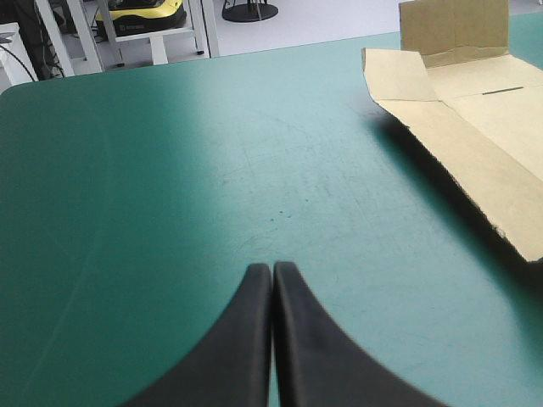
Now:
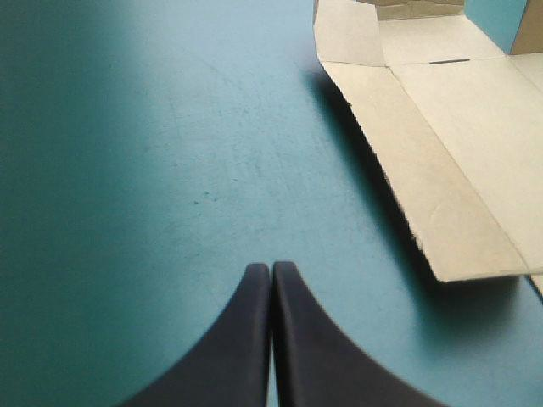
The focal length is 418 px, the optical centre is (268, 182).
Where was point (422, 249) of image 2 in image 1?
[504, 237]
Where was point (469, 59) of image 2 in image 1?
[523, 87]
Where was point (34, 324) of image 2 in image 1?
[135, 322]
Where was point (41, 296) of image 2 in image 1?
[141, 299]
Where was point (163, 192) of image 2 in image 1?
[242, 214]
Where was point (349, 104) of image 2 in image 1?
[407, 126]
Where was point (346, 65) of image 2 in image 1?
[400, 101]
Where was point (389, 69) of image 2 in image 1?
[442, 102]
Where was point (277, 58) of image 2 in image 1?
[334, 106]
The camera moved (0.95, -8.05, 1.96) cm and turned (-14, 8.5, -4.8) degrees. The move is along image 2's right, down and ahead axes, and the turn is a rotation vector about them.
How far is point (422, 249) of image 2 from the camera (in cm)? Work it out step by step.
Same point in image 1: (504, 237)
Lens distortion: small
Without the rotation = (504, 237) rotated by (14, -8.5, 4.8) degrees = (426, 150)
Disparity in y = 150 − 249 = -99 px
Pixels from centre = 150 − 182 = -32 px
Depth = (focal length × move down − pixels from centre × move ahead) ÷ disparity = (418 × (-8.05) − (-32) × 1.96) ÷ (-99) = (-3364.9 − (-62.72)) ÷ (-99) = -3302.18 ÷ (-99) = 33.4 cm
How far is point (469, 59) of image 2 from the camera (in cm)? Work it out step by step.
Same point in image 1: (523, 87)
Lens distortion: small
Without the rotation = (523, 87) rotated by (14, -8.5, 4.8) degrees = (472, 4)
Disparity in y = 4 − 59 = -55 px
Pixels from centre = 4 − 182 = -178 px
Depth = (focal length × move down − pixels from centre × move ahead) ÷ disparity = (418 × (-8.05) − (-178) × 1.96) ÷ (-55) = (-3364.9 − (-348.88)) ÷ (-55) = -3016.02 ÷ (-55) = 54.8 cm
